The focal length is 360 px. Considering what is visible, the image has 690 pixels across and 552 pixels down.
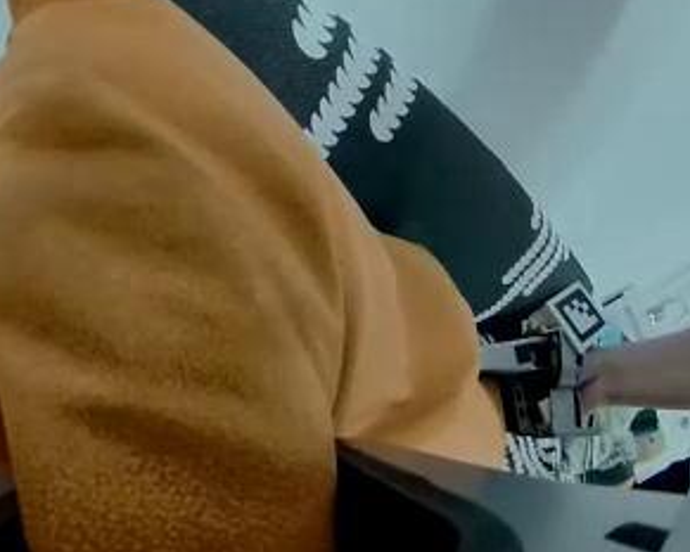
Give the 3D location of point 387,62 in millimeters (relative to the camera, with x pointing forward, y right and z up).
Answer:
(390, 61, 239)

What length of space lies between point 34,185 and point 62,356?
0.122ft

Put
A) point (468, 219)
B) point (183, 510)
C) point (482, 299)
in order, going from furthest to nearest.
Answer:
point (482, 299), point (468, 219), point (183, 510)

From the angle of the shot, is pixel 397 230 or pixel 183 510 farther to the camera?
pixel 397 230

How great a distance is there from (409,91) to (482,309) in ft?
1.846

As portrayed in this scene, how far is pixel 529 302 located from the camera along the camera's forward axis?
948 millimetres

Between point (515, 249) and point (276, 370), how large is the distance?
776 mm

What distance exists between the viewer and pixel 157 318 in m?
0.056

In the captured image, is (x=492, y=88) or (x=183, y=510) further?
(x=492, y=88)

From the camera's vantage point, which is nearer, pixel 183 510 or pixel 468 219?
pixel 183 510

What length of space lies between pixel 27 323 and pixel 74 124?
0.144 ft

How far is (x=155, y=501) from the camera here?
48 millimetres

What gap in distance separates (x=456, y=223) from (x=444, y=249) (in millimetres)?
49

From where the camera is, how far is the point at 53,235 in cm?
5.2

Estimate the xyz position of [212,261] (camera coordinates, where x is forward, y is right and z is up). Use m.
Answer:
(0.065, -0.025, 0.003)

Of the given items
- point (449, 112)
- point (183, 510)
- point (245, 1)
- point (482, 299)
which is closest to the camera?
point (183, 510)

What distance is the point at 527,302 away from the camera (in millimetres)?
942

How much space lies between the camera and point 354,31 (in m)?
0.356

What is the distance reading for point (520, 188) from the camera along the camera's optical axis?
668 millimetres

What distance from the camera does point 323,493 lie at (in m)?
0.069

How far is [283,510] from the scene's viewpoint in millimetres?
62

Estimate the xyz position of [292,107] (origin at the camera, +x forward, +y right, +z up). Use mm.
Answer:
(352, -46, 174)

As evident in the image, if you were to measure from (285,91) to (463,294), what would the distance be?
22.13 inches
